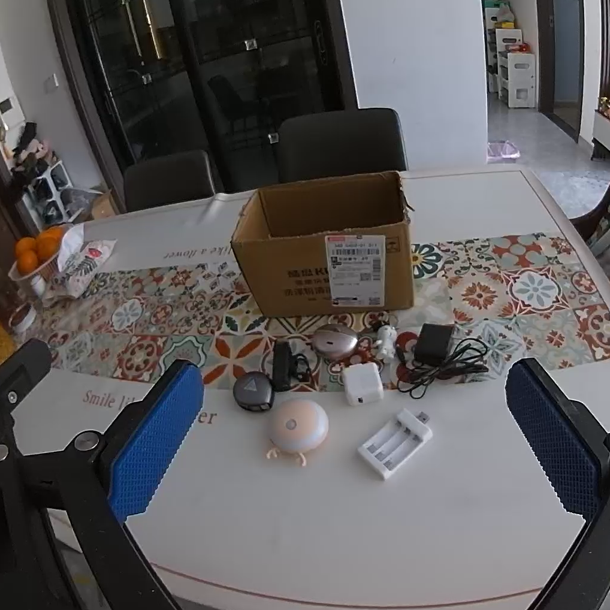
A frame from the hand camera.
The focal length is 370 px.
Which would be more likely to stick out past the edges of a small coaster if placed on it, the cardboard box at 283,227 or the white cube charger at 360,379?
The cardboard box
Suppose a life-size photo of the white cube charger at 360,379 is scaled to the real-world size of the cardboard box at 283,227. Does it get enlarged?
Yes
